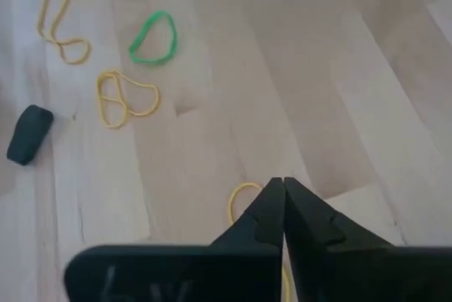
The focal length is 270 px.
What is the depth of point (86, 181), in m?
0.257
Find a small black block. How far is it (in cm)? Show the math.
Location: (35, 120)
Edge pixels: (15, 161), (41, 108)
Apparent size = √((41 − 15)² + (161 − 108)²) = 59 px
Physical size ≈ 5.8 cm
Distance from the camera = focal length × physical size / apparent size = 270 × 5.8 / 59 = 26.5 cm
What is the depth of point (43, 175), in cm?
27.2
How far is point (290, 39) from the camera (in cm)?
24.7
